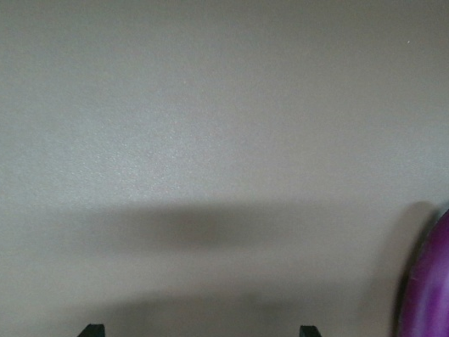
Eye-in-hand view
Determine the axial distance between the fingertips and the eggplant at (442, 297). I need it in mm. Use a full sentence.
Answer: Only counting the approach direction, the eggplant at (442, 297) is forward of the fingertip plane by 51 millimetres.
What lateral correction lines the TCP up with the eggplant at (442, 297) in mm? Use a full sentence.
Answer: The side offset from the fingertips to the eggplant at (442, 297) works out to 155 millimetres right.
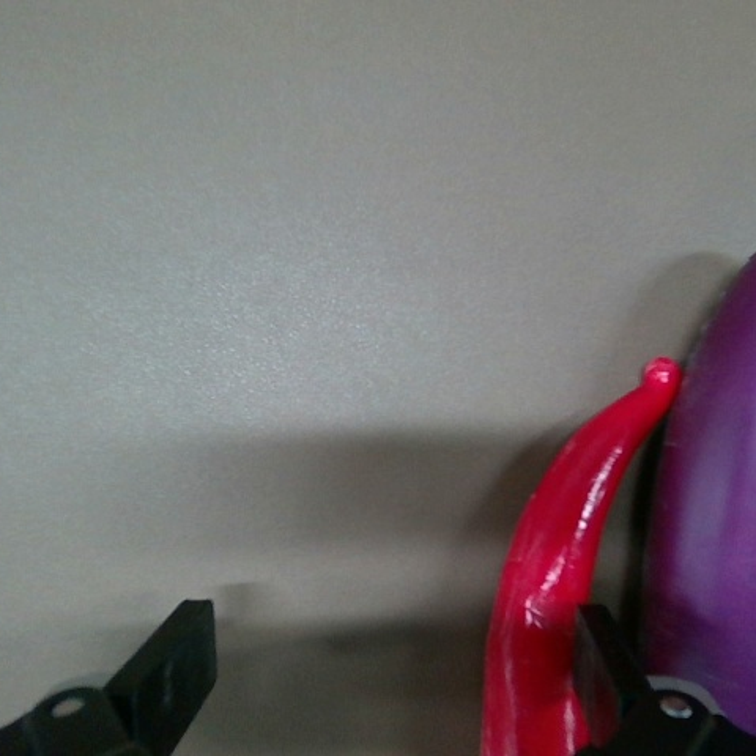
What lateral correction lines the TCP up with the chili at (563, 585) in mm? Use a full sentence.
Answer: The side offset from the fingertips to the chili at (563, 585) works out to 42 millimetres right.
